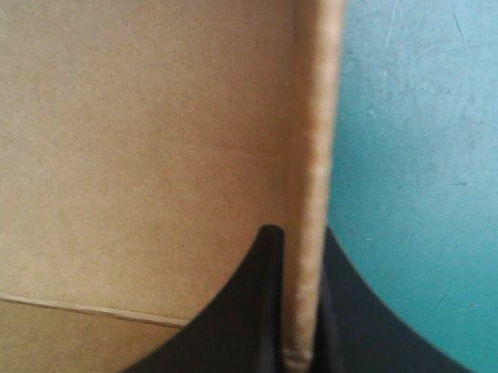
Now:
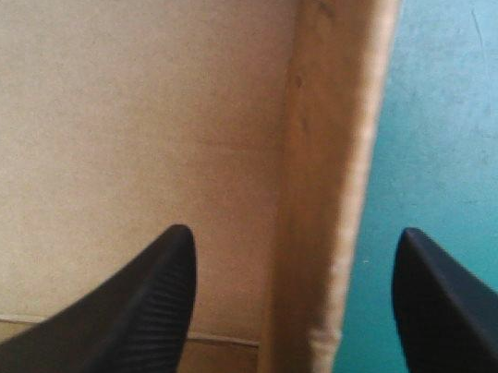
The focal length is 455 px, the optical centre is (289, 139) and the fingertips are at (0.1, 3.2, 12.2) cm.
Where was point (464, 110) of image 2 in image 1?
[451, 99]
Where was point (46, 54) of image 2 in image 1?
[76, 63]
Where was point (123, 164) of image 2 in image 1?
[147, 165]
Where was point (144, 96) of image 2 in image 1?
[165, 102]
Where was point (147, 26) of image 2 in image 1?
[165, 36]
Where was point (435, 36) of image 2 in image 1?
[423, 35]
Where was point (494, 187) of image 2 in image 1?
[483, 169]
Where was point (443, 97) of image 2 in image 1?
[432, 88]
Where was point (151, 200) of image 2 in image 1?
[173, 200]
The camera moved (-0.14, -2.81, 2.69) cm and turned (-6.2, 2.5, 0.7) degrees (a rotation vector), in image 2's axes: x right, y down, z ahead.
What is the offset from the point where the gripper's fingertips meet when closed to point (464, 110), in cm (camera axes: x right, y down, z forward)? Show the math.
Match in image 1: (451, 99)
Lens distortion: small
Corrected for the turn = (451, 99) rotated by (6.2, -2.5, -0.7) degrees = (430, 48)
Shift in y = 48 - 110 = -62 px
Pixels from centre = 48 - 139 = -91 px
Depth = (focal length × move down - pixels from centre × move ahead) / shift = (455 × (-2.81) - (-91) × 2.69) / (-62) = (-1278.55 - (-244.79)) / (-62) = -1033.76 / (-62) = 16.7 cm
Right of the camera = (x - centre x) × depth / focal length = (464 - 289) × 16.7 / 455 = 6.4 cm
Down from the camera = (y - centre y) × depth / focal length = (110 - 139) × 16.7 / 455 = -1.1 cm
From the fingertips = (right, down, depth) - fingertips = (6.4, -1.1, 16.7) - (0.1, 3.2, 12.2) = (6.3, -4.3, 4.5) cm
Between the fingers? no
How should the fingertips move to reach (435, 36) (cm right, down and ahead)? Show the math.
Match in image 1: (423, 35)
Lens distortion: small
Corrected for the turn = (423, 35) rotated by (6.2, -2.5, -0.7) degrees = (404, -18)
Shift in y = -18 - 36 = -54 px
Pixels from centre = -18 - 139 = -157 px
Depth = (focal length × move down - pixels from centre × move ahead) / shift = (455 × (-2.81) - (-157) × 2.69) / (-54) = (-1278.55 - (-422.33)) / (-54) = -856.22 / (-54) = 15.9 cm
Right of the camera = (x - centre x) × depth / focal length = (435 - 289) × 15.9 / 455 = 5.1 cm
Down from the camera = (y - centre y) × depth / focal length = (36 - 139) × 15.9 / 455 = -3.6 cm
From the fingertips = (right, down, depth) - fingertips = (5.1, -3.6, 15.9) - (0.1, 3.2, 12.2) = (5.0, -6.8, 3.7) cm
Between the fingers? no
